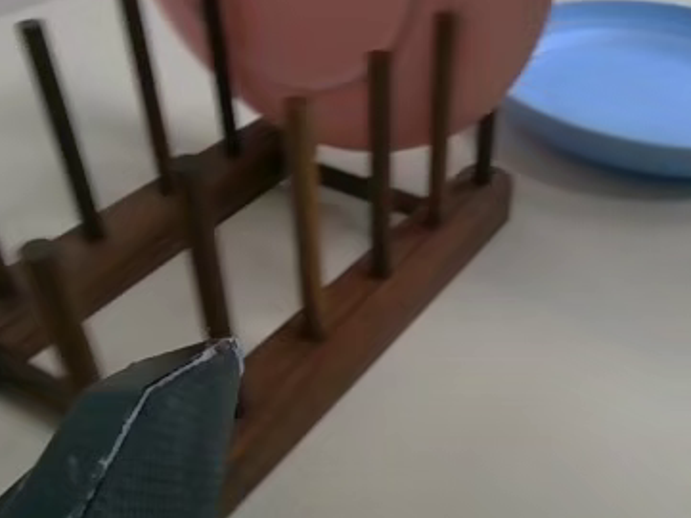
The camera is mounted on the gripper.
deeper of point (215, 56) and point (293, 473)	Point (215, 56)
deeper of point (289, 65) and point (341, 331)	Point (289, 65)
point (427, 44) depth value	261 millimeters
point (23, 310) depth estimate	258 millimeters
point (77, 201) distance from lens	276 millimeters
